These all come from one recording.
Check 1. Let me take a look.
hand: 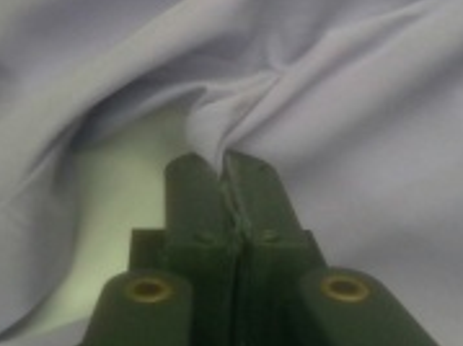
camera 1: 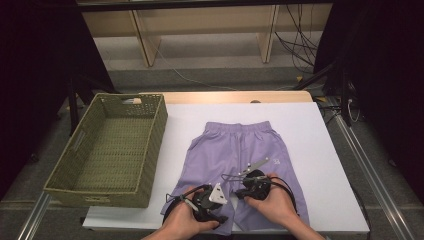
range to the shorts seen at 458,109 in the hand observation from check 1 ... 10 centimetres
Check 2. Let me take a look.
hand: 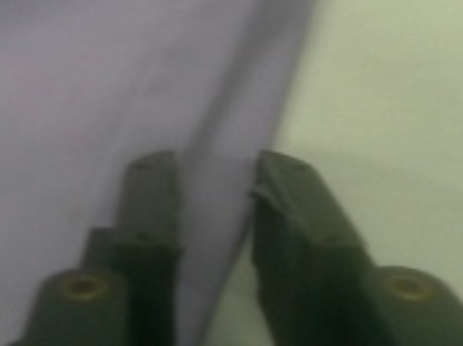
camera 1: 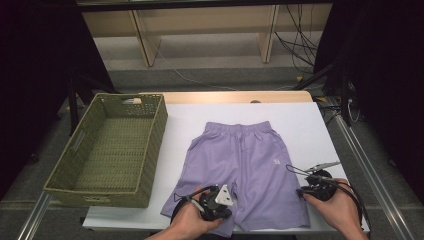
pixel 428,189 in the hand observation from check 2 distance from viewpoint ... 12 centimetres
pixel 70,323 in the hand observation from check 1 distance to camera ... 10 centimetres
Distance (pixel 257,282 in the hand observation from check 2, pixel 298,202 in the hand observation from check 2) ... 2 centimetres
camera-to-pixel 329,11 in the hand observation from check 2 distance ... 12 centimetres
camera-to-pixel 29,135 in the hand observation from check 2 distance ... 10 centimetres
